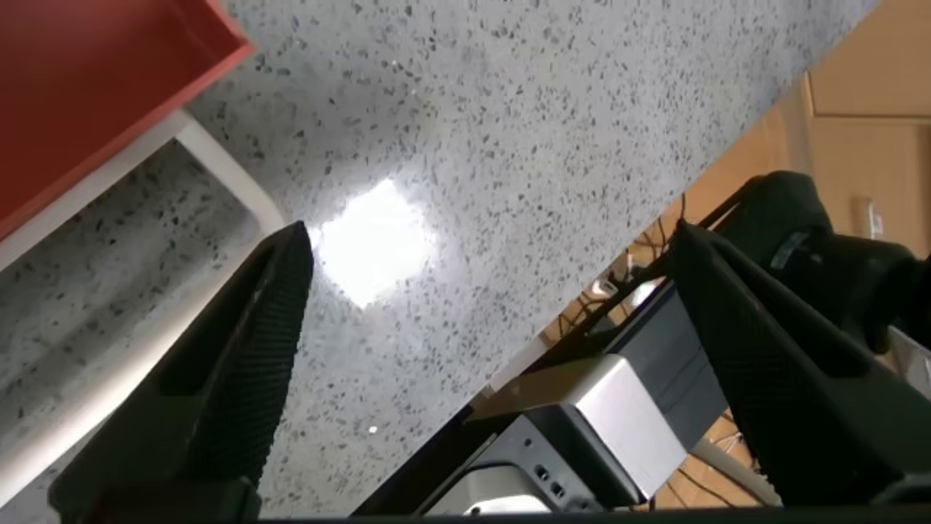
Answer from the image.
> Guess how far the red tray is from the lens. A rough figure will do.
15 centimetres
